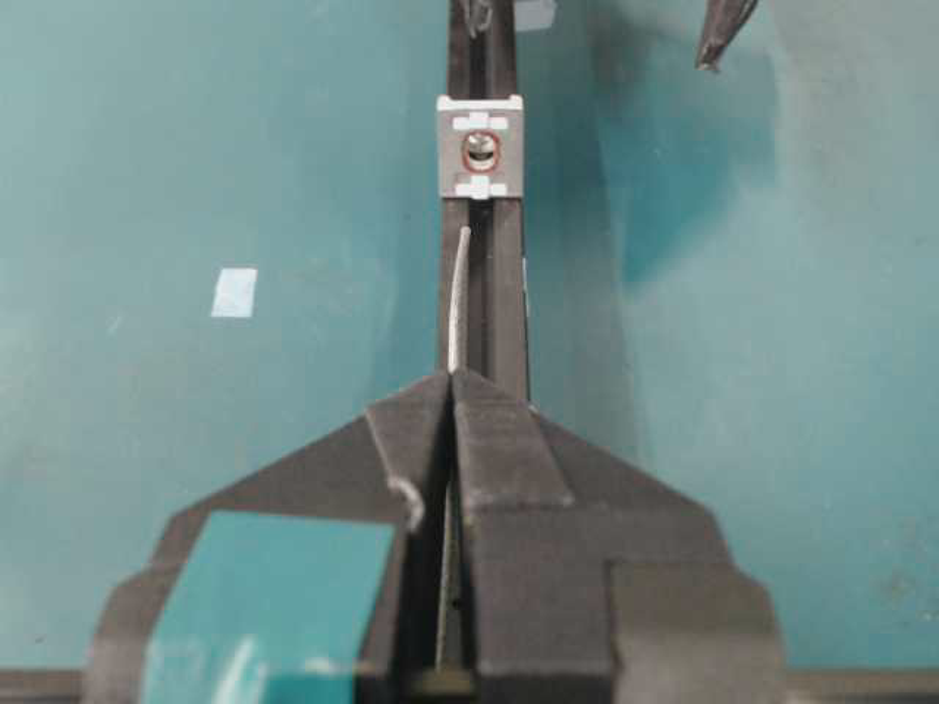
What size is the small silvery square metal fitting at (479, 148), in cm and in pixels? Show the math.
Physical size: about 1.9 cm
Edges: (439, 148), (523, 148)
Size in the image = 523 - 439 = 84 px
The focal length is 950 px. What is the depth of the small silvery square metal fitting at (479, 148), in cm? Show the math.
Depth = focal length * physical size / size in the image = 950 * 1.9 / 84 = 21.5 cm
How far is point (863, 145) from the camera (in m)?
0.296
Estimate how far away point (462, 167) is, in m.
0.223
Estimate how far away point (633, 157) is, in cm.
29.5
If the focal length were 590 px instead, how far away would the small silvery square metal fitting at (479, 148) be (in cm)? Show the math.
Depth = focal length * physical size / size in the image = 590 * 1.9 / 84 = 13.3 cm
